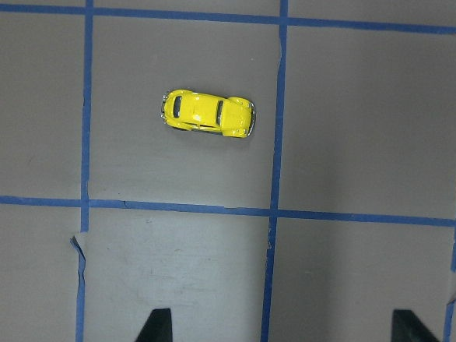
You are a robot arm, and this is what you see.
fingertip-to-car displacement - Left: 0.086 m, up: 0.120 m, forward: 0.281 m.
